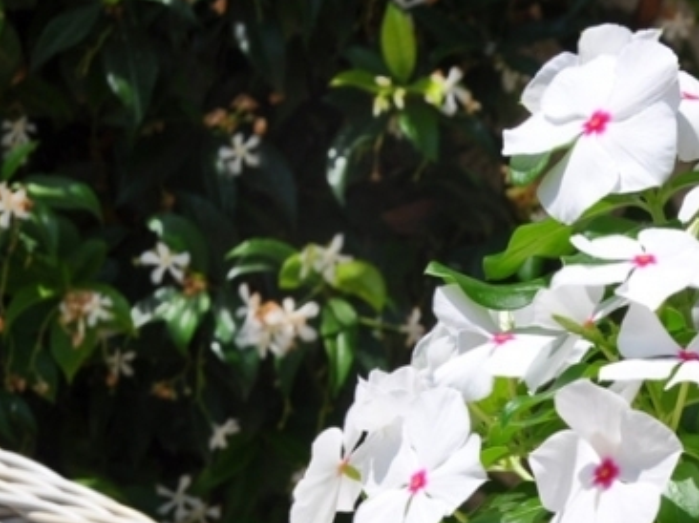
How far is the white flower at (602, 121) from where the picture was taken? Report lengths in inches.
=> 34.2 inches.
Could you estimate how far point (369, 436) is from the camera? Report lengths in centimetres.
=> 89.5 centimetres.
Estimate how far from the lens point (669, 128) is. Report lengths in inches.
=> 34.0 inches.
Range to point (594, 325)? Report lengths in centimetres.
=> 87.9 centimetres.
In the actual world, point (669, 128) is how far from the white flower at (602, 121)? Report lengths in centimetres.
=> 2.0 centimetres.
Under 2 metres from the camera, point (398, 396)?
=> Yes.
